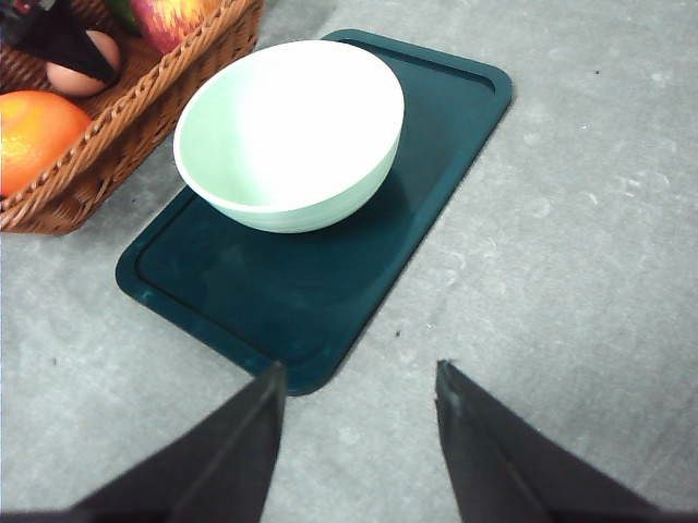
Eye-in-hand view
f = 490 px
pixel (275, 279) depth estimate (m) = 0.30
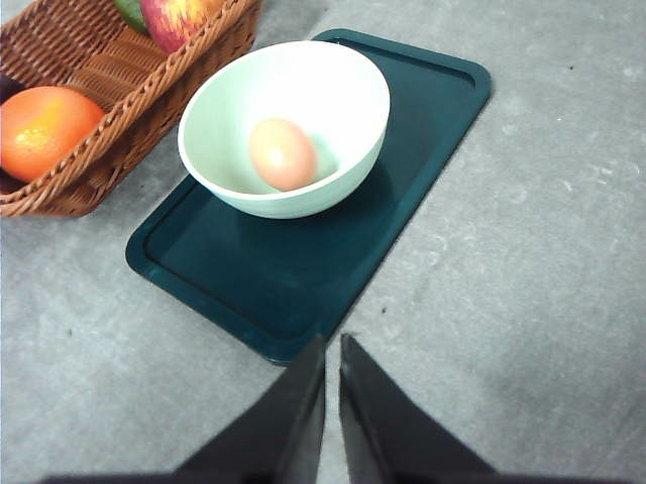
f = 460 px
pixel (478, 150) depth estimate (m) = 0.32
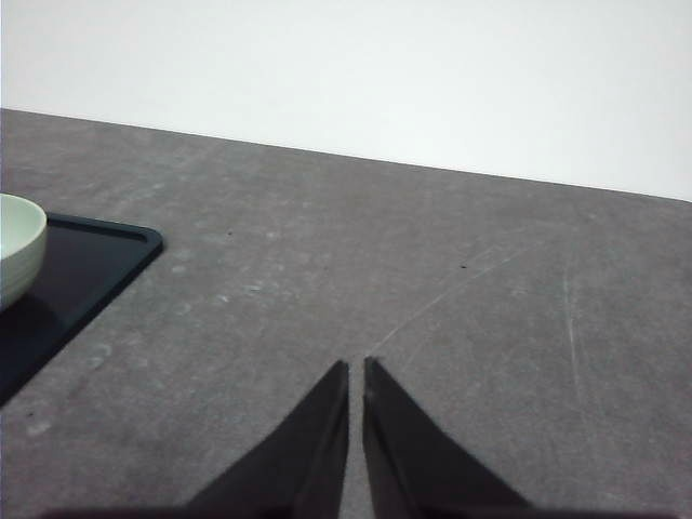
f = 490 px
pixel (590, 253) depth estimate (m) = 0.52
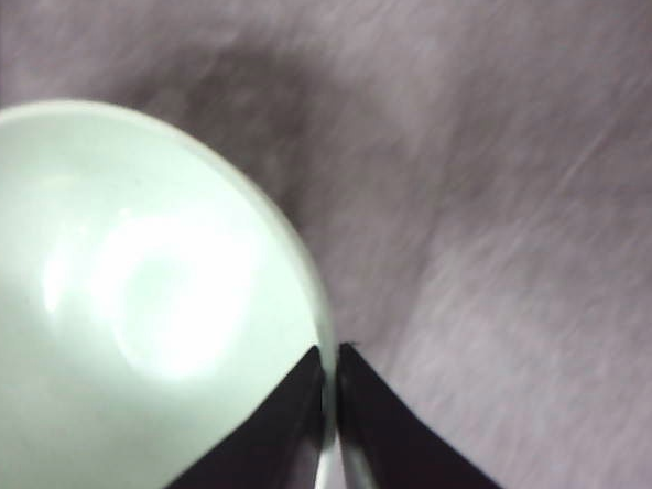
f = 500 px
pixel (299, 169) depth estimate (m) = 0.16
